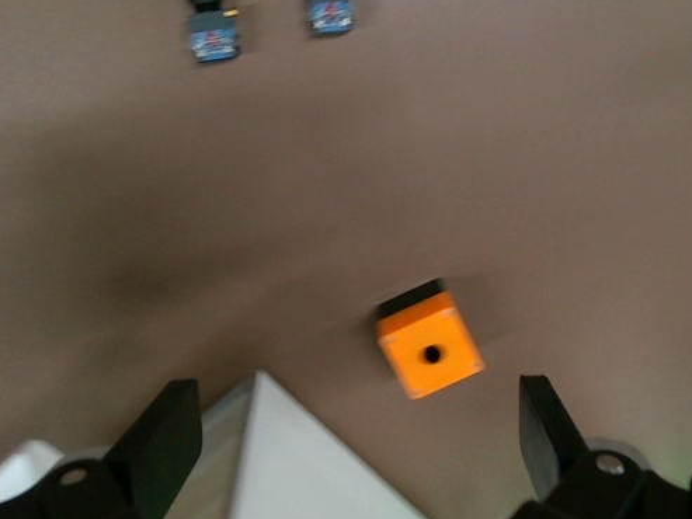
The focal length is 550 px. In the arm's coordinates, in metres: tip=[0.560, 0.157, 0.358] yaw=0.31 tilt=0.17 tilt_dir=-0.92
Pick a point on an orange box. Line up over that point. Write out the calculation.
Orange box: pixel (426, 341)
Going straight down, the gripper lands at: (357, 146)
Offset right in the picture ≈ 0.057 m
Offset up in the picture ≈ -0.175 m
Picture right, in the arm's axes = (cos(yaw), sin(yaw)) = (cos(0.31), sin(0.31)) = (0.952, 0.305)
Picture up, in the arm's axes = (-sin(yaw), cos(yaw)) = (-0.305, 0.952)
Move = offset right × picture right + offset up × picture up = 0.057 × (0.952, 0.305) + (-0.175) × (-0.305, 0.952) = (0.108, -0.149) m
Goal = tip + move = (0.560, 0.157) + (0.108, -0.149) = (0.668, 0.008) m
Distance to move = √(0.108² + (-0.149)²) = 0.184 m
Lined up before moving (within 0.02 m)? 0.184 ≥ 0.02, so no
